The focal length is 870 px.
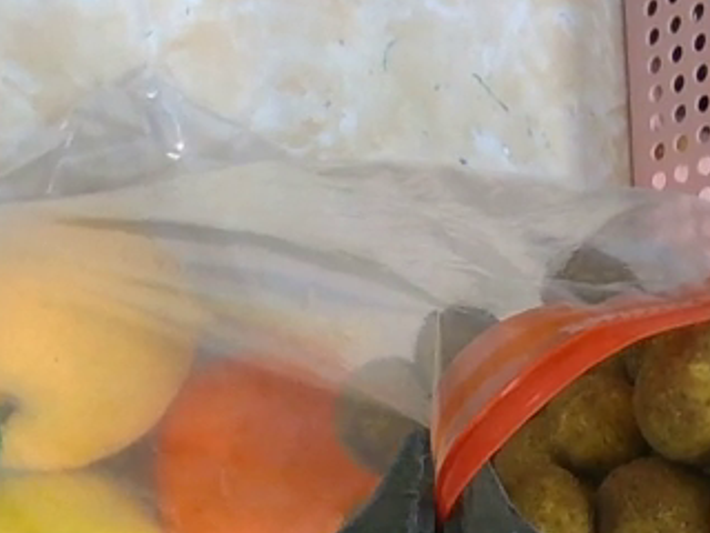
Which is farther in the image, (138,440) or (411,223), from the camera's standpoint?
(411,223)

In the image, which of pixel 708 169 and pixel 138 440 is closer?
pixel 138 440

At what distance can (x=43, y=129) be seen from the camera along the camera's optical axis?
32.8cm

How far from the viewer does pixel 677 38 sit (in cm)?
41.9

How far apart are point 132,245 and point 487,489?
0.24 metres

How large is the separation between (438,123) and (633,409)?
0.884 feet

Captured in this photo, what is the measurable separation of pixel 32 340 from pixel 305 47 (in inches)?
6.45

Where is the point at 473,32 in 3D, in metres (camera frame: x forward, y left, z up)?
(0.418, -0.057, 0.110)

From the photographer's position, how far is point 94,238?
32.7 cm

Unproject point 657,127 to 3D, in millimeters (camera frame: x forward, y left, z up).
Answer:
(434, -153, 70)

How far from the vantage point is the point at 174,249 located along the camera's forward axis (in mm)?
332

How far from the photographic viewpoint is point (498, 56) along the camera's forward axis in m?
0.42

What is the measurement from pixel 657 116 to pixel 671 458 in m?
0.32

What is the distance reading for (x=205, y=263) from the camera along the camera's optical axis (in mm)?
332

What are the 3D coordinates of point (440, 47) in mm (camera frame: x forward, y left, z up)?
(408, -40, 100)

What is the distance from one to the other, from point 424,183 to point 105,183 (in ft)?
0.45

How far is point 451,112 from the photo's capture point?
0.41 metres

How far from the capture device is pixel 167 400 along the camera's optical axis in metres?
0.30

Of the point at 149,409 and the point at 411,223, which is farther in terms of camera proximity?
the point at 411,223

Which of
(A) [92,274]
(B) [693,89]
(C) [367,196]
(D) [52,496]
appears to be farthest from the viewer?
(B) [693,89]

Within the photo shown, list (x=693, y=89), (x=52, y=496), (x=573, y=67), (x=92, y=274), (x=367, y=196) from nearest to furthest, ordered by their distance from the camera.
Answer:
(x=52, y=496), (x=92, y=274), (x=367, y=196), (x=693, y=89), (x=573, y=67)

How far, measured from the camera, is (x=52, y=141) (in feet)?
1.08

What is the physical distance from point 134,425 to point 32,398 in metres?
0.04
